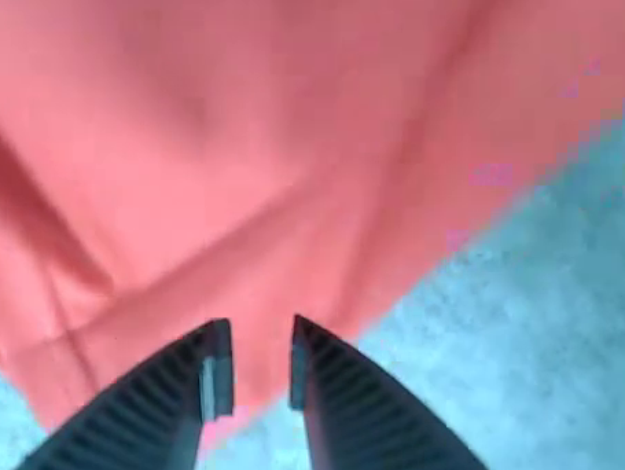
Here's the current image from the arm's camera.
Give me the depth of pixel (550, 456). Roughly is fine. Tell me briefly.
8 inches from the camera.
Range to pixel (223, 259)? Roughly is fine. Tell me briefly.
I'd say 7 inches.
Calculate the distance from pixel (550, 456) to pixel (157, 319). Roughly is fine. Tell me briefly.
My estimate is 5 inches.
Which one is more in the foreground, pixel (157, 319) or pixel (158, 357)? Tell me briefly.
Pixel (158, 357) is closest.
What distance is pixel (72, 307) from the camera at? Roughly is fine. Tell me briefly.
The camera is 7 inches from pixel (72, 307).
